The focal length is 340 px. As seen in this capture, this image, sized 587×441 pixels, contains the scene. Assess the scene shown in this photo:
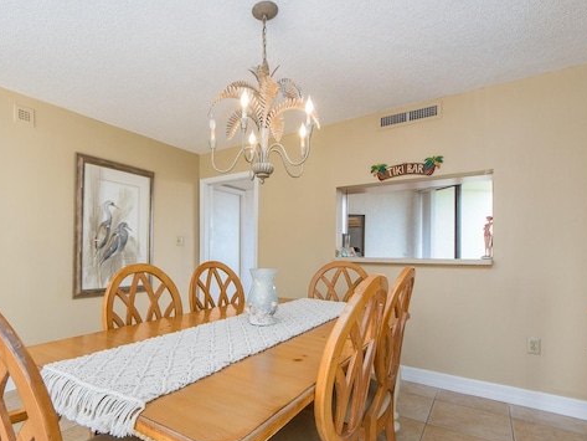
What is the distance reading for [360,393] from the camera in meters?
1.04

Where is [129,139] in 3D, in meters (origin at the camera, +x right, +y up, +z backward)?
(-1.66, 0.80, -3.33)

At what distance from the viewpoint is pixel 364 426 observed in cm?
134

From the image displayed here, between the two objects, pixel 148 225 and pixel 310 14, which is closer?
pixel 310 14

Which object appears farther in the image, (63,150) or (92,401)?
(63,150)

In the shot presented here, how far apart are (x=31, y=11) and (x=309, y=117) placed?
1.51 m

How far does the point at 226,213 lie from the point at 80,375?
3809 mm

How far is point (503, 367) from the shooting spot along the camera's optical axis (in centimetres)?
252

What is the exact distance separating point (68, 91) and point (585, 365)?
4056 mm

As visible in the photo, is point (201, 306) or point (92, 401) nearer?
point (92, 401)

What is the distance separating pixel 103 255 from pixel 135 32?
6.51 ft

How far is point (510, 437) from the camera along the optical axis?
201cm

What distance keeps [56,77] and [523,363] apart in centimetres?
382

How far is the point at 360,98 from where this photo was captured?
2805 millimetres

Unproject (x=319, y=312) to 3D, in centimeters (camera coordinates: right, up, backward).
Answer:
(13, -51, -187)

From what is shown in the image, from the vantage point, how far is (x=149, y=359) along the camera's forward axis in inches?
41.3

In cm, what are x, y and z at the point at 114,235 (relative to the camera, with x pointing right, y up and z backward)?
(-172, -15, -311)

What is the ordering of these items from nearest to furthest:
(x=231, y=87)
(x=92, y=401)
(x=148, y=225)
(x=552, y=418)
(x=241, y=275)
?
(x=92, y=401) < (x=231, y=87) < (x=552, y=418) < (x=148, y=225) < (x=241, y=275)

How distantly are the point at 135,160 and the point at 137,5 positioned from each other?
196 cm

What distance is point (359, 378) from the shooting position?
104 cm

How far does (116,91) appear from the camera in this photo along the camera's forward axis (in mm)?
2539

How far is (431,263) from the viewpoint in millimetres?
2790

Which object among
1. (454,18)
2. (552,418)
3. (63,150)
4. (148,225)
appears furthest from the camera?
(148,225)
